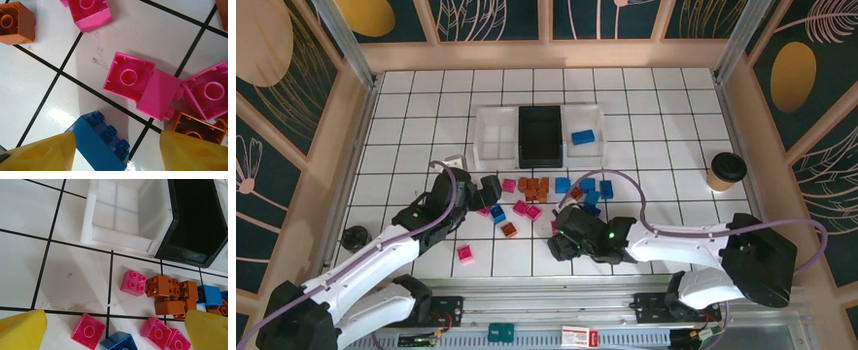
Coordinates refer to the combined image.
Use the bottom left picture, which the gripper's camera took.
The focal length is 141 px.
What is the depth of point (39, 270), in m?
0.19
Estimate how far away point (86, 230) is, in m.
0.19
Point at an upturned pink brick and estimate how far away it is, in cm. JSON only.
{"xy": [88, 331], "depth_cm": 16.9}
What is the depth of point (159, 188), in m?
0.23
